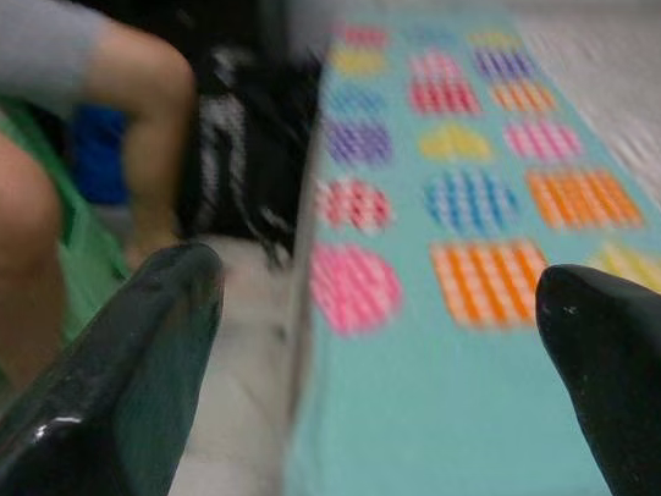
What's the distance from my viewpoint to pixel column 94, row 356?
6.4cm

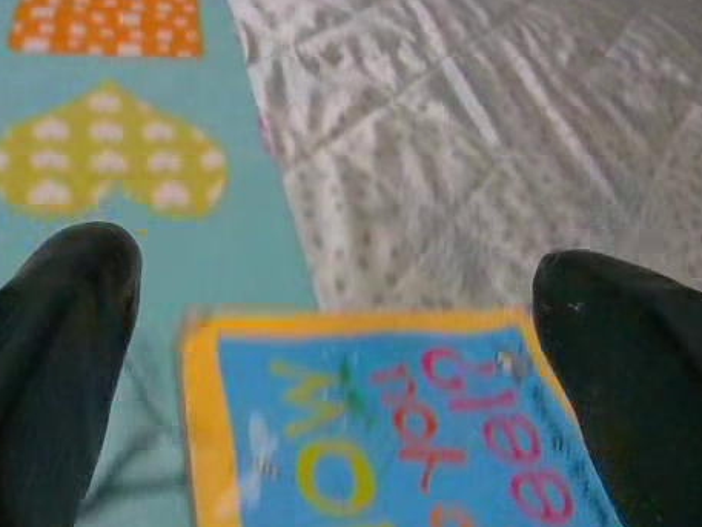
What's the distance from my viewpoint to pixel column 658, row 526?
7.8cm

